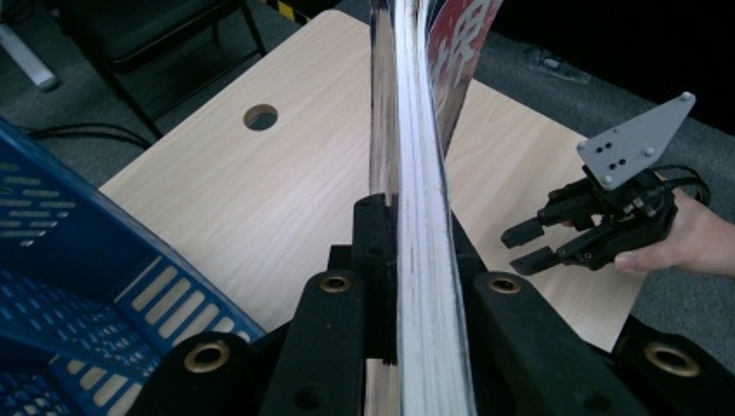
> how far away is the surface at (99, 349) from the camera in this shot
0.288 m
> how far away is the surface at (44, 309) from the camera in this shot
0.279 m
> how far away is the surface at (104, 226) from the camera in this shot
0.362 m
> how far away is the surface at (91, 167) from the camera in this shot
1.315 m
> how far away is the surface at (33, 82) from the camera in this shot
1.457 m
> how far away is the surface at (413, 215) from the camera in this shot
0.073 m
